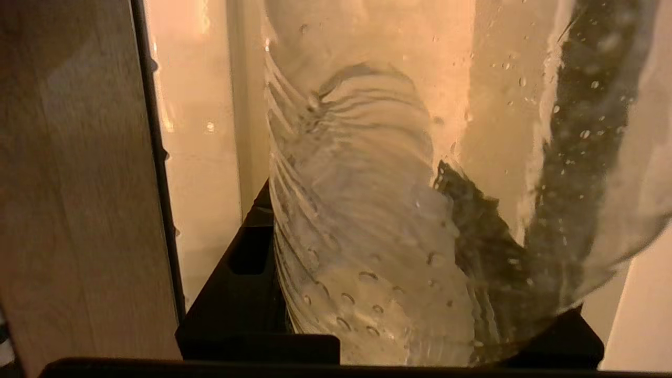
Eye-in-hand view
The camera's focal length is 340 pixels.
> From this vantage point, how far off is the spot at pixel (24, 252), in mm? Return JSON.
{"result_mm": 424}
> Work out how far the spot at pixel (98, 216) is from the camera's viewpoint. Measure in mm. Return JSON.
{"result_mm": 447}
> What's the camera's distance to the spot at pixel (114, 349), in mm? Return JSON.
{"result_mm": 503}
